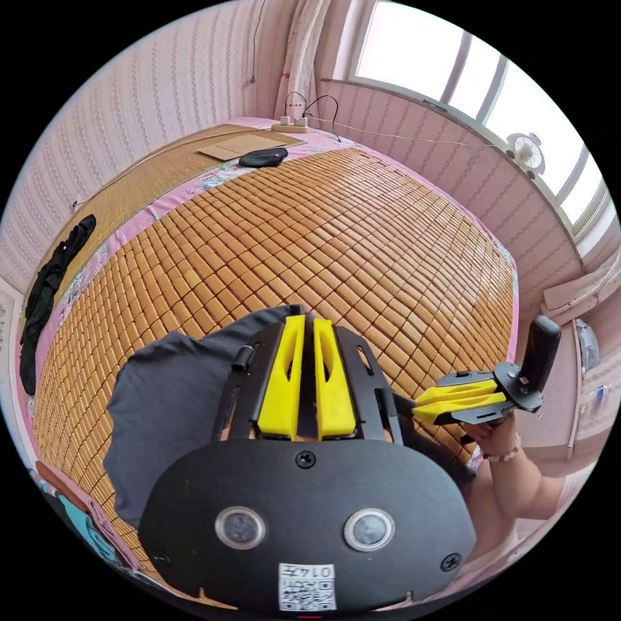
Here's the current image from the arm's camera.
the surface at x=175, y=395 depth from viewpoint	18.4cm
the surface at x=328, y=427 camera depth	6.0cm
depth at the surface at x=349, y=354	9.0cm
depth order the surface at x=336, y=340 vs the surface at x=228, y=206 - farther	the surface at x=228, y=206
